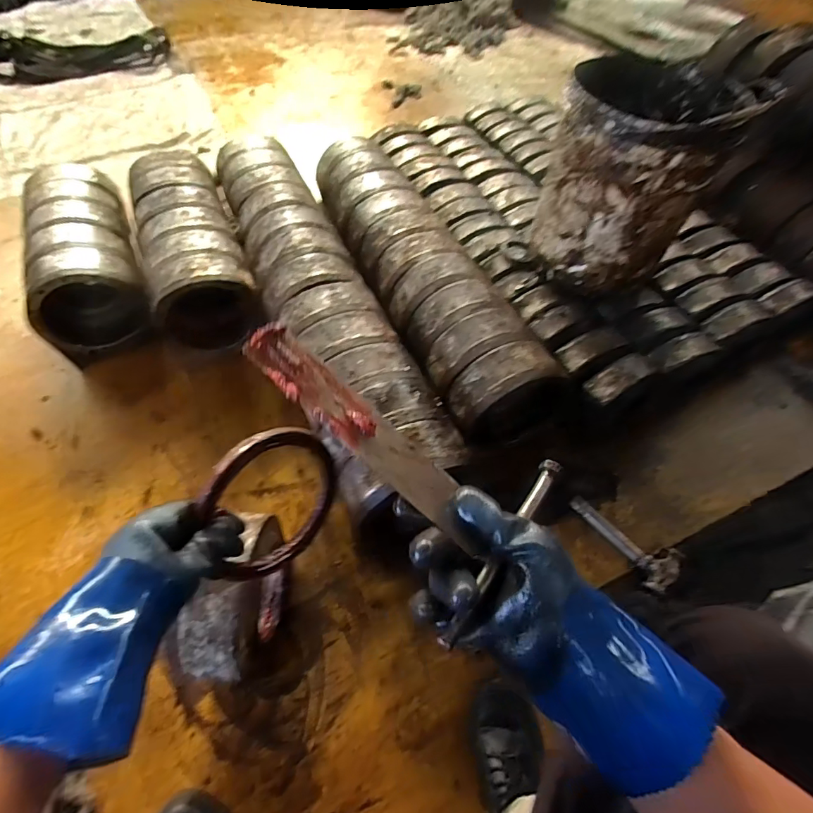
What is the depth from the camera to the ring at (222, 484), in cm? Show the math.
Edge pixels: (198, 518), (334, 462)
Actual size across the line of sight ~ 14.4 cm
Apparent size = sqrt((334 - 198)**2 + (518 - 462)**2) = 147 px
Focal length ~ 470 px
Depth = focal length * actual size / apparent size = 470 * 14.4 / 147 = 46.0 cm
